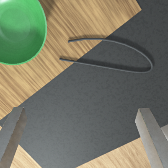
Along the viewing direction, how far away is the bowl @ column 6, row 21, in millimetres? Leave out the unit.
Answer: 332
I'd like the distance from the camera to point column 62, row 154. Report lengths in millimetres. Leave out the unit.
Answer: 471
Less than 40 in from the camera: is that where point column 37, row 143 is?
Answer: Yes.
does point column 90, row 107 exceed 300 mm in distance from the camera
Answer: Yes.
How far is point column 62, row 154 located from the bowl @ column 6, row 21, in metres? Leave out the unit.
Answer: 0.39
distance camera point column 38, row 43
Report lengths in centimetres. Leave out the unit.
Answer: 33
